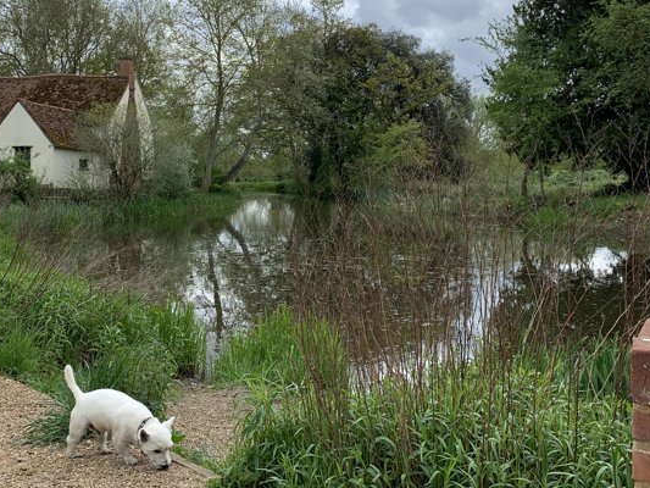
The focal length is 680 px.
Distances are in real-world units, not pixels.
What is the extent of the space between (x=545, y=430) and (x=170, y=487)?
7.56 ft

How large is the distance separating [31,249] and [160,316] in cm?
460

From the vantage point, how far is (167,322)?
854cm

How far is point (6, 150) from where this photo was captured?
98.1 ft

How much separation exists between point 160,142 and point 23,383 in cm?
2400

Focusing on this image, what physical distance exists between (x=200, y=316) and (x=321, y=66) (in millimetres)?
33204

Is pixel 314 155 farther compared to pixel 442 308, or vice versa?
pixel 314 155

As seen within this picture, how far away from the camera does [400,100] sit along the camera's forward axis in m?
43.0

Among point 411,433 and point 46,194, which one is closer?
point 411,433

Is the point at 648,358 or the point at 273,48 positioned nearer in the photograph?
the point at 648,358

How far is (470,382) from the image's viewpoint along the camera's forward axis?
4608mm

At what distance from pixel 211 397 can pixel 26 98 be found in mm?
32913

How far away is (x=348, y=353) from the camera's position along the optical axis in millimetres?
4625

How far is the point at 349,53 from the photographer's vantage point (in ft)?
142

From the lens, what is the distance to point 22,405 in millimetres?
5463

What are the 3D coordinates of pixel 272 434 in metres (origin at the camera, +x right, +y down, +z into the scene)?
(-0.35, 1.26, 4.45)

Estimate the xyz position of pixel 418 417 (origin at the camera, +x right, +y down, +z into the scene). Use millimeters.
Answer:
(553, 1026, 4010)

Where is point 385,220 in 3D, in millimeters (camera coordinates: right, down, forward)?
(572, -224, 6393)

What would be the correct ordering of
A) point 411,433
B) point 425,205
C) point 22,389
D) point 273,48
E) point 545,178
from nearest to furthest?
point 411,433 → point 22,389 → point 425,205 → point 545,178 → point 273,48

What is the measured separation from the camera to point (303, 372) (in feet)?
20.7

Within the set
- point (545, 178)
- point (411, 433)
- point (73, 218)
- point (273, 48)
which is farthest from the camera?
point (273, 48)

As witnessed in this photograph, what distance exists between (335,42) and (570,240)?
41.2 meters

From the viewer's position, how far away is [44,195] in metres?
25.9
